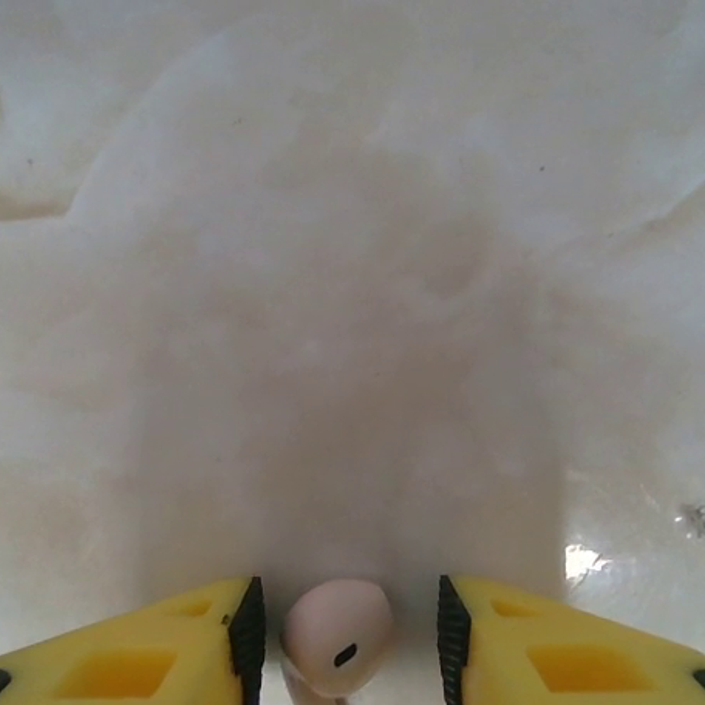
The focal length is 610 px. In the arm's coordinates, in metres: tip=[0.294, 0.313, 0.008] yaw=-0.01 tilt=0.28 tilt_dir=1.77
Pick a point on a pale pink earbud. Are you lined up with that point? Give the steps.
Pale pink earbud: at (337, 626)
Where the gripper would land: (352, 607)
Gap right in the picture: about -0.002 m
Gap up in the picture: about 0.001 m
Picture right, in the arm's axes = (cos(yaw), sin(yaw)) = (cos(-0.01), sin(-0.01)) = (1.000, -0.010)
Picture up, in the arm's axes = (-sin(yaw), cos(yaw)) = (0.010, 1.000)
Move = gap right * picture right + gap up * picture up = -0.002 * (1.000, -0.010) + 0.001 * (0.010, 1.000) = (-0.002, 0.001) m
Goal = tip + move = (0.294, 0.313) + (-0.002, 0.001) = (0.292, 0.314) m
Distance to move = sqrt((-0.002)^2 + 0.001^2) = 0.002 m
Lined up (within 0.02 m)? 0.002 < 0.02, so yes
